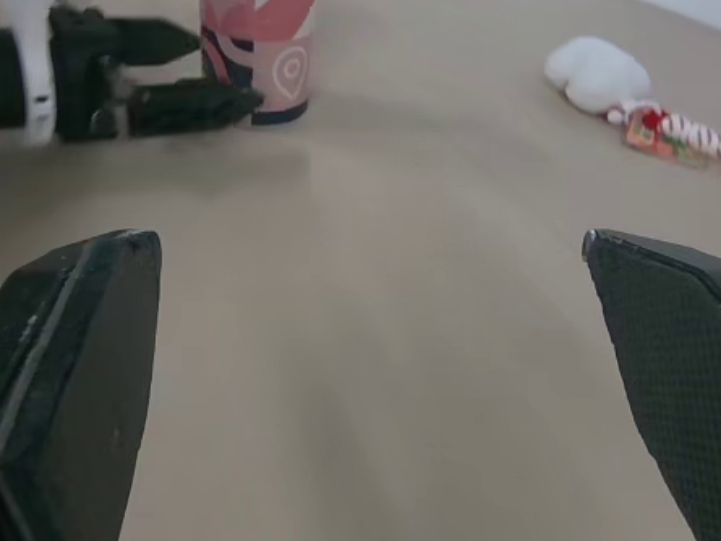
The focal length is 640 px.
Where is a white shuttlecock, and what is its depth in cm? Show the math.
Location: (597, 76)
Edge pixels: (573, 103), (621, 51)
Size in the image = √((621 - 573)² + (103 - 51)²) = 71 px
Actual size ≈ 4.6 cm
Depth = focal length × actual size / size in the image = 640 × 4.6 / 71 = 41.5 cm
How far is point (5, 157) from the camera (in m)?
0.33
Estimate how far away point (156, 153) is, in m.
0.34
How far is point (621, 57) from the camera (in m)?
0.41
